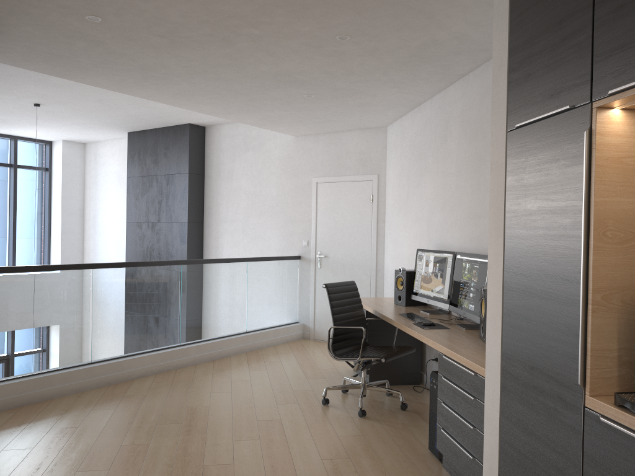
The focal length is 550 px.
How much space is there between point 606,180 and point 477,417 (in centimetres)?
143

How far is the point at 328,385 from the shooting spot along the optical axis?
5.10 metres

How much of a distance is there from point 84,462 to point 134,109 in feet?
16.8

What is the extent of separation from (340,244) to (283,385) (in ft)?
7.83

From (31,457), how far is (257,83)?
3276 mm

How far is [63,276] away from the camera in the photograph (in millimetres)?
4683

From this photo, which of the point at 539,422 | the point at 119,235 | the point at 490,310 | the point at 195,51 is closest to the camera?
the point at 539,422

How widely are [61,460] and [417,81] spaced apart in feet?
12.5

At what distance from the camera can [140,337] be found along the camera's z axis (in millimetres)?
5332

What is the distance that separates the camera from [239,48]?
3864 mm

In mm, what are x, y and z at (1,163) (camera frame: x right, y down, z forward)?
(-5451, -1278, 9487)

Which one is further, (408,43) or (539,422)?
(408,43)

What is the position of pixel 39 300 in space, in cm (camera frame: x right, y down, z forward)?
(-228, 51, 452)

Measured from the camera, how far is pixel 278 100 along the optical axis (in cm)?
537

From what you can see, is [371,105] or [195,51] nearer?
[195,51]

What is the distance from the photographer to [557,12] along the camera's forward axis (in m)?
2.18

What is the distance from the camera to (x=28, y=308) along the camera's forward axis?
4.45 meters

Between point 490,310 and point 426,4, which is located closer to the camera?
point 490,310

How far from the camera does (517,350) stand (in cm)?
243

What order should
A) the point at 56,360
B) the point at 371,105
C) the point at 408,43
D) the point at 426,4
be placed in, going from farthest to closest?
the point at 371,105 > the point at 56,360 > the point at 408,43 > the point at 426,4

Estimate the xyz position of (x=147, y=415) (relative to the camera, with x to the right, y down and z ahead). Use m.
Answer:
(-1.28, 1.35, 4.17)

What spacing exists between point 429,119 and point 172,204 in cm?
459

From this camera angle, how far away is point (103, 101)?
6.86 metres
